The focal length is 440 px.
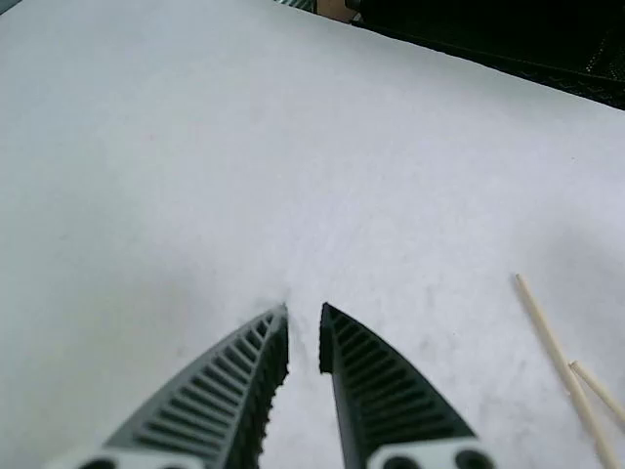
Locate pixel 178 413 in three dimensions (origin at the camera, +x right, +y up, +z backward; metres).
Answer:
(-0.024, -0.036, -0.087)

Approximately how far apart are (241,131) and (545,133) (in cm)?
22.4

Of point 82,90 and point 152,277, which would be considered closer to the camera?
point 152,277

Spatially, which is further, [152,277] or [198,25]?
[198,25]

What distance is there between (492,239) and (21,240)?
280mm

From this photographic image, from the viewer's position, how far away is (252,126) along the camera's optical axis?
309 mm

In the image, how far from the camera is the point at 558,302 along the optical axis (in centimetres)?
26.0

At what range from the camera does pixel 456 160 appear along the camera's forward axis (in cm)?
31.0

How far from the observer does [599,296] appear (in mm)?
263

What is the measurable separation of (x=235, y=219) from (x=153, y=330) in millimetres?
79

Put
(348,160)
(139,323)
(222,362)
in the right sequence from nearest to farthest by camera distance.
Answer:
1. (222,362)
2. (139,323)
3. (348,160)

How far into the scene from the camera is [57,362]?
0.225 metres

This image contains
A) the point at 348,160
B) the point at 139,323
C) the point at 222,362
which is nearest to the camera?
the point at 222,362

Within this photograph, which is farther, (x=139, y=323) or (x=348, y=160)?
(x=348, y=160)

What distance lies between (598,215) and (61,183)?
1.131ft

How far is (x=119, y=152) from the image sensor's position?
0.289 m

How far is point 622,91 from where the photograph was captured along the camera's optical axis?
0.506m

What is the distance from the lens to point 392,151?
309 mm

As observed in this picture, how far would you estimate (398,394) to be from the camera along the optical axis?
9.4cm

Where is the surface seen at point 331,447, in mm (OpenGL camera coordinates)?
(14, -106, -215)

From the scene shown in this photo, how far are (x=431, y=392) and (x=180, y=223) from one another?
0.669 feet

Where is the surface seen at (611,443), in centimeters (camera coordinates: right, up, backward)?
(15.8, -10.9, -22.5)

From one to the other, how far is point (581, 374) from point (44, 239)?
30.8 centimetres
